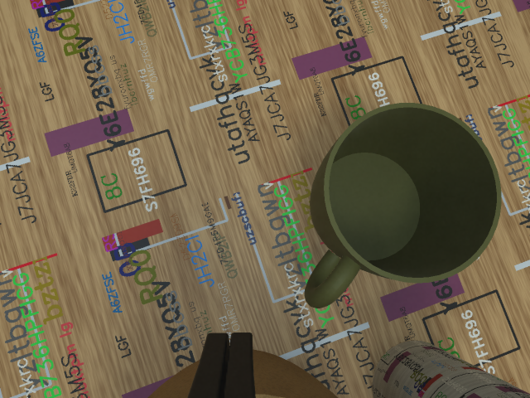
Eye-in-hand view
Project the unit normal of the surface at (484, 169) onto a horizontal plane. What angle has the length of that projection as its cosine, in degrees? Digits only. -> 0
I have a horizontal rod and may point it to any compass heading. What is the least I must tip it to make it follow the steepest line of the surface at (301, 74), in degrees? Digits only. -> 0
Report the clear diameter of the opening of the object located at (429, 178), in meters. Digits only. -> 0.078
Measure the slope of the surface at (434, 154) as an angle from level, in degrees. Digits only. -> 85
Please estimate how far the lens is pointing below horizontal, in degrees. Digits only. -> 82
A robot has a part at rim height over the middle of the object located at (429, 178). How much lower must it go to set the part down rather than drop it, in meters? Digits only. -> 0.065
